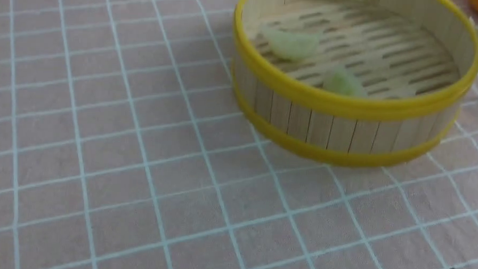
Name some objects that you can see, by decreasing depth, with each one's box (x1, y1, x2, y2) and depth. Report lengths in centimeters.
1. pale green object: [261, 26, 321, 62], 42.9 cm
2. pale green object: [322, 67, 368, 98], 39.3 cm

